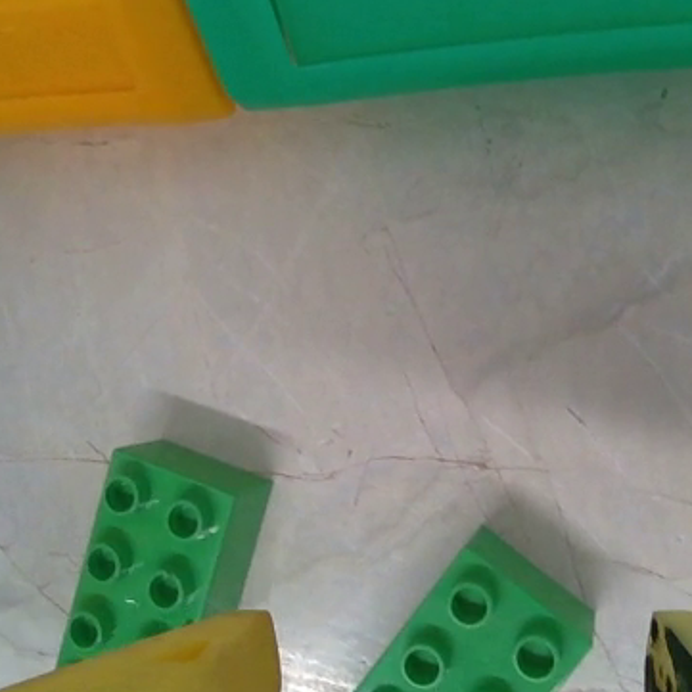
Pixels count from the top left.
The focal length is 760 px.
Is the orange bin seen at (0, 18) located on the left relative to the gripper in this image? yes
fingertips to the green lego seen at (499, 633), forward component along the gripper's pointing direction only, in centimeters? 4.2 cm
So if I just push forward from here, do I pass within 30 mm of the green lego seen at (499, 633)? no
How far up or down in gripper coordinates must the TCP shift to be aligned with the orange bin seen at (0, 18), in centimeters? up by 6.9 cm
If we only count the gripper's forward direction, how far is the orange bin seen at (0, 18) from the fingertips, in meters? 0.088 m
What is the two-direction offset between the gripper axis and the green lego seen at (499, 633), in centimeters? right by 0.8 cm / down by 4.0 cm
